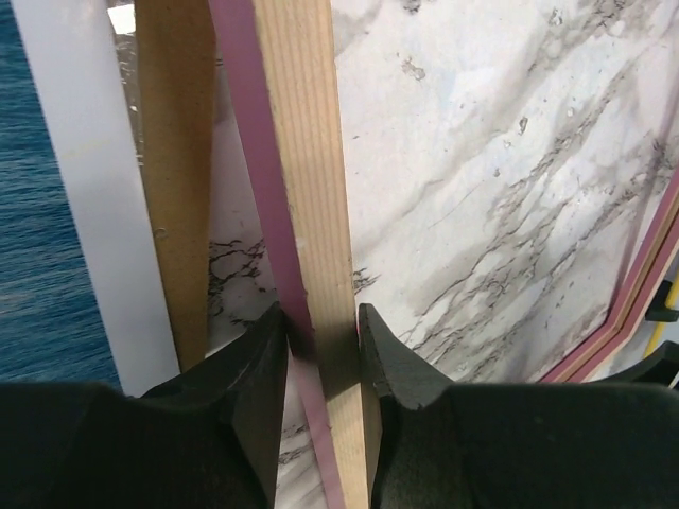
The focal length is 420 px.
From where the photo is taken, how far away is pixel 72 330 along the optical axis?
0.111m

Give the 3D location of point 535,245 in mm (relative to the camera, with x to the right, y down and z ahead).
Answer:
(117, -9, 252)

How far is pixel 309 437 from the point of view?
197 mm

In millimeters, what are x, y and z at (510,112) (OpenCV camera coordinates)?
(76, -67, 187)

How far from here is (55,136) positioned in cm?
9.2

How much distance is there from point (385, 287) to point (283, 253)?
0.083m

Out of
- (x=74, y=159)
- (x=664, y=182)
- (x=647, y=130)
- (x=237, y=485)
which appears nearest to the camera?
(x=237, y=485)

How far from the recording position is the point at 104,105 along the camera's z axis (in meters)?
0.095

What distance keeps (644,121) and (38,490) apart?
34.9cm

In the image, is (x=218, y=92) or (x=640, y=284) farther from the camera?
(x=640, y=284)

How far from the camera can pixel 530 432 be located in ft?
0.102

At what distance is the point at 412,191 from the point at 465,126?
1.43 inches

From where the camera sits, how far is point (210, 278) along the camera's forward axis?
13.2 cm

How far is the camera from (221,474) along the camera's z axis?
62mm

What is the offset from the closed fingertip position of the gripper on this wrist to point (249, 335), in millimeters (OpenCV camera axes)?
(-18, 1, -40)

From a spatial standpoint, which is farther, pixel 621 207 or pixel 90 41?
pixel 621 207

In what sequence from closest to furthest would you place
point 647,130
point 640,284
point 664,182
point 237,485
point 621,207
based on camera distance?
point 237,485 < point 647,130 < point 621,207 < point 664,182 < point 640,284

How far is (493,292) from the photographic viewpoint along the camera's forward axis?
246 millimetres

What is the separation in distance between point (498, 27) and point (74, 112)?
151 millimetres

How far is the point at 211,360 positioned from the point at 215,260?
0.046 metres

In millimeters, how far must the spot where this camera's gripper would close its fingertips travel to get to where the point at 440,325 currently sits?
98

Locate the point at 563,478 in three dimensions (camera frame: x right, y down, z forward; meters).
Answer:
(0.016, 0.015, 0.029)

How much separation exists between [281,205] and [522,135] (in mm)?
149

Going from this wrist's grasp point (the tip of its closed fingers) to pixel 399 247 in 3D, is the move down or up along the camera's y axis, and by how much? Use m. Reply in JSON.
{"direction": "up", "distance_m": 0.024}

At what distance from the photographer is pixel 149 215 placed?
0.367ft

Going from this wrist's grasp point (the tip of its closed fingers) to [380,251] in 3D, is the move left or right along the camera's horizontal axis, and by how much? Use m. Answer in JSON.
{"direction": "right", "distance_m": 0.022}

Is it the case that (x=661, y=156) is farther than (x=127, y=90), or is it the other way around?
(x=661, y=156)
